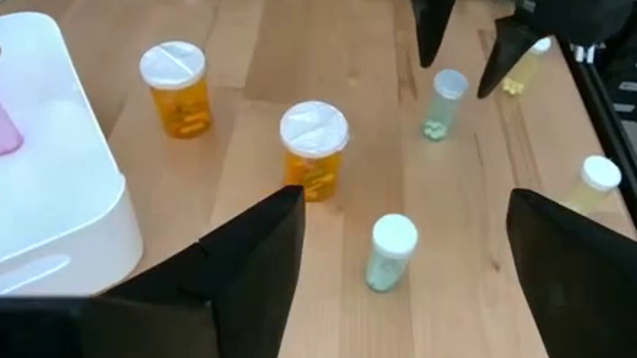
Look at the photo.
1. Exceeds 0.02 metres in width: the white cap at (314, 125)?
A. Yes
B. No
A. Yes
2. Find the distance between the white cap at (314, 125) and the camera.
A. 0.316 metres
B. 0.148 metres
C. 0.069 metres
A. 0.316 metres
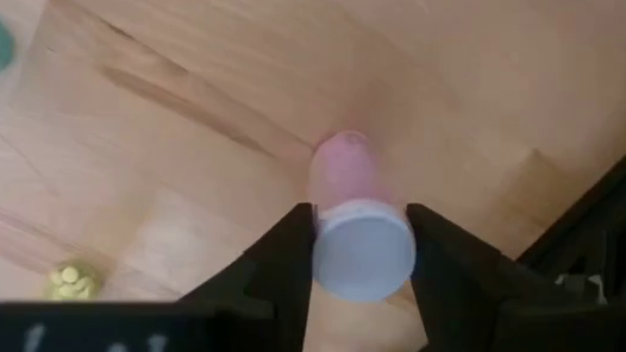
3. Find the distance between the pink bottle at (364, 251) and the camera.
A. 0.093 metres
B. 0.053 metres
C. 0.164 metres
A. 0.093 metres
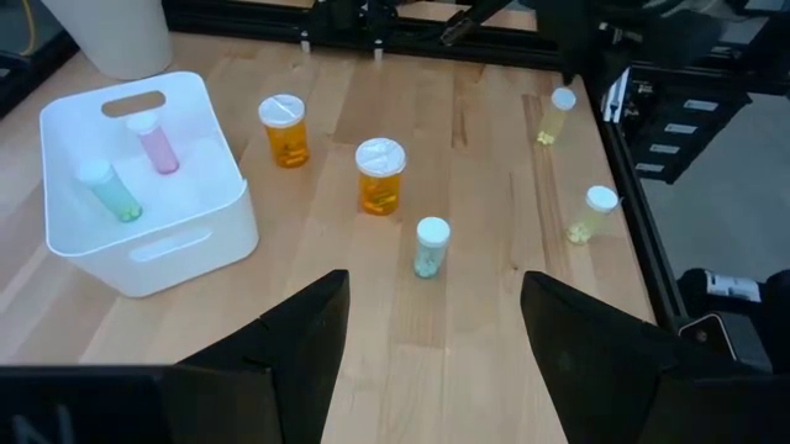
4. Find the distance between the pale yellow bottle at (563, 98) and the camera.
A. 3.718 metres
B. 0.896 metres
C. 0.440 metres
D. 1.825 metres
C. 0.440 metres
